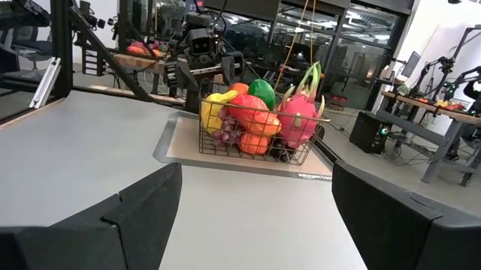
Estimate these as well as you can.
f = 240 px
Can you tell me the distance from the gripper's fingers to the basket at (x=255, y=128), in inches? Just the number. 15.2
